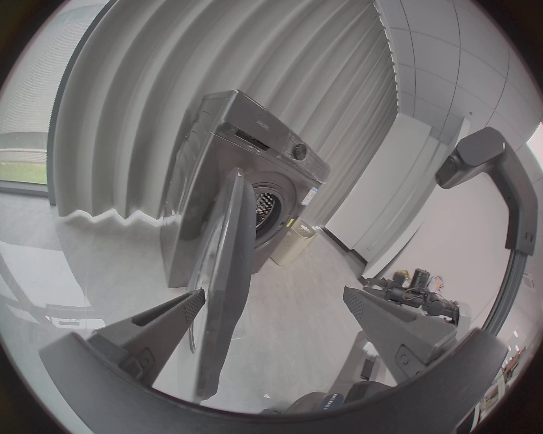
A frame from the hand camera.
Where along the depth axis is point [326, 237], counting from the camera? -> 2.672 meters
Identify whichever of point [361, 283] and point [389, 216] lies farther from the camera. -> point [389, 216]
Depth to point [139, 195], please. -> 0.710 meters
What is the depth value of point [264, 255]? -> 0.878 meters
